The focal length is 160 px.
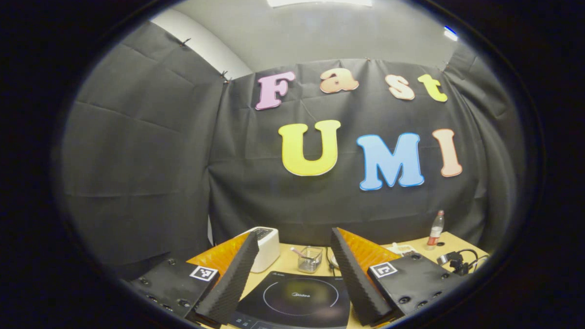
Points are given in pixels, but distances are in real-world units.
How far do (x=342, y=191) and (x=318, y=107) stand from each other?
22.63 inches

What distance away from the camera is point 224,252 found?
0.316 ft

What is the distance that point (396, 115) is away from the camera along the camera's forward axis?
0.736 m

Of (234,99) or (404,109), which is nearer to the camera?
(404,109)

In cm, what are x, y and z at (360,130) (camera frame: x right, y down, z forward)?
(37.9, -21.4, 78.9)

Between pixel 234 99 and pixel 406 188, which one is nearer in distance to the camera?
pixel 406 188

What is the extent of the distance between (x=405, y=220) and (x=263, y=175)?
2.820ft

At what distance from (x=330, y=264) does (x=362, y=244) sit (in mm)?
588

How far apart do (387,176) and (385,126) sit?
322mm

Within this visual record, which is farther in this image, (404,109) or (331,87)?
(331,87)

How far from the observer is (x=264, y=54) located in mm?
2118

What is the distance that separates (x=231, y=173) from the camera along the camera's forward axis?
91.4 cm

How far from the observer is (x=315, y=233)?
0.755 metres

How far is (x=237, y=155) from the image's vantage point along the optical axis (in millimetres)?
941

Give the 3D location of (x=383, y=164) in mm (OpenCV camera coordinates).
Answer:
(482, -2, 721)

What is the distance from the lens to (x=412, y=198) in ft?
2.058

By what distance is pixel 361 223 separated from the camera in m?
0.693

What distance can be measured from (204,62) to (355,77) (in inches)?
50.08

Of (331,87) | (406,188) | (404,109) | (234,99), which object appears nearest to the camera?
(406,188)

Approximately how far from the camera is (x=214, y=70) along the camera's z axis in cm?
106.6

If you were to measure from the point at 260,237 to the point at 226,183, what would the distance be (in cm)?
50.0

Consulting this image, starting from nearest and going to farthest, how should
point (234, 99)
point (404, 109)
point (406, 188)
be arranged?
point (406, 188)
point (404, 109)
point (234, 99)

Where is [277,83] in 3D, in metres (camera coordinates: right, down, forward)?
(-0.114, -0.703, 1.042)
